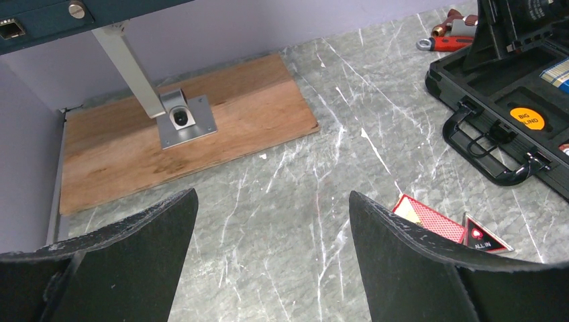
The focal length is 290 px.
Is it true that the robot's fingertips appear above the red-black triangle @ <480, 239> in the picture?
yes
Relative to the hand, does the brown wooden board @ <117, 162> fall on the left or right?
left
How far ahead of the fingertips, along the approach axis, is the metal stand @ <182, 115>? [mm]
about 285mm
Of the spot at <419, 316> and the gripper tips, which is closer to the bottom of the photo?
the spot at <419, 316>
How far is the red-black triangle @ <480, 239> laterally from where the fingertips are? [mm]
270mm to the right
